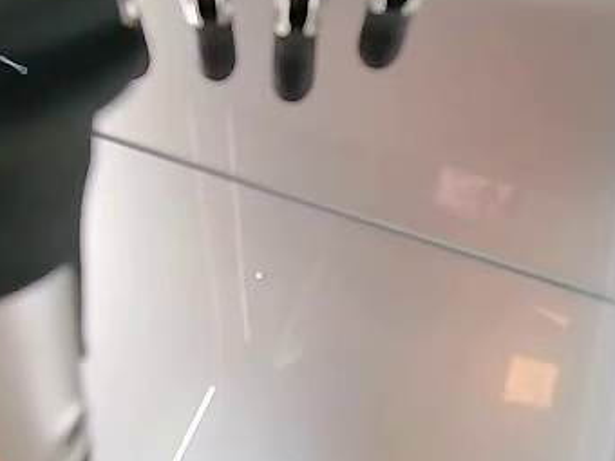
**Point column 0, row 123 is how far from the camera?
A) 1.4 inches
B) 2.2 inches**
B) 2.2 inches

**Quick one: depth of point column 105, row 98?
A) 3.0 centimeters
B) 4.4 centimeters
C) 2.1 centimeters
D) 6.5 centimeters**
D) 6.5 centimeters

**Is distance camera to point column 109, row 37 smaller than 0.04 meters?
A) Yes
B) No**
B) No

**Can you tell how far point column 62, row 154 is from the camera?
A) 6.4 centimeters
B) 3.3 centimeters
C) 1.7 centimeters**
A) 6.4 centimeters

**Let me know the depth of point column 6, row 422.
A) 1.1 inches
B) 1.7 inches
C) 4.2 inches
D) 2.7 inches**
D) 2.7 inches

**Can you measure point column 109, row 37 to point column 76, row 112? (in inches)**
0.4 inches.

